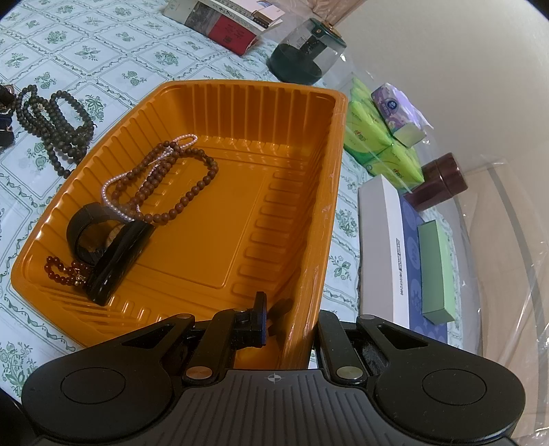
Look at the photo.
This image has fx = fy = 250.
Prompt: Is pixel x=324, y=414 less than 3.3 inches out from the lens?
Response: Yep.

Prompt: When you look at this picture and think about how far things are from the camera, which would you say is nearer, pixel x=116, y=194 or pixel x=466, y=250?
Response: Pixel x=116, y=194.

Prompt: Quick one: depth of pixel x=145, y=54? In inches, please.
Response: 11.3 inches.

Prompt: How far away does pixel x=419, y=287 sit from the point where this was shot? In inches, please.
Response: 15.2 inches.

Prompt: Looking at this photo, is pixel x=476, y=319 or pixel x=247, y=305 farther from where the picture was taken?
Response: Pixel x=476, y=319.

